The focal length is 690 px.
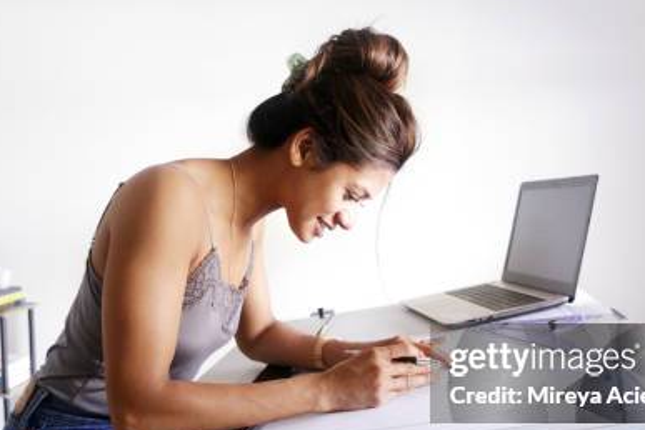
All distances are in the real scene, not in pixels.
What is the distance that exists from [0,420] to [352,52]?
287 cm

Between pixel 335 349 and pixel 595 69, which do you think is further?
pixel 595 69

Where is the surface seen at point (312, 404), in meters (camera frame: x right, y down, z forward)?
(-0.01, 0.23, 0.83)

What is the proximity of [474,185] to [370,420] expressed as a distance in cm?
217

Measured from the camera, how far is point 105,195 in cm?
304

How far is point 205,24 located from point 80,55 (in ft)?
1.85

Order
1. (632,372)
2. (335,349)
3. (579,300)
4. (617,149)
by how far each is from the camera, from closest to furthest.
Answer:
(632,372) < (335,349) < (579,300) < (617,149)

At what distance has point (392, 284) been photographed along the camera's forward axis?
290cm

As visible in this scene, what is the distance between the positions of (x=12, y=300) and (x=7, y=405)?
1.46 feet

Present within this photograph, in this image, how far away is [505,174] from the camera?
9.31 feet

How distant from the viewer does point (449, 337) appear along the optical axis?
1280mm

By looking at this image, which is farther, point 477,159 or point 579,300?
point 477,159

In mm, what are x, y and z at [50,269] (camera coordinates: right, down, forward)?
(-1194, 241, 3074)

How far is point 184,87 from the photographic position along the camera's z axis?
9.86 ft

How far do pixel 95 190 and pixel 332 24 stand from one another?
124 centimetres

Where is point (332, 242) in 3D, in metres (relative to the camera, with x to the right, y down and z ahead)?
(0.04, 0.12, 2.92)

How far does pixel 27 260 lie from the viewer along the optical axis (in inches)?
122

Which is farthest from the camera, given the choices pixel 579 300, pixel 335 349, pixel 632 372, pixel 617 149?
pixel 617 149

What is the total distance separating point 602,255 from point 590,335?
175 centimetres

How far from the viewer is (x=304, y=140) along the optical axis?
37.8 inches

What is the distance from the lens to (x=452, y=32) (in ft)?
9.39

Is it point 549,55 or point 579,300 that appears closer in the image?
point 579,300

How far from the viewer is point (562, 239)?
5.73 ft
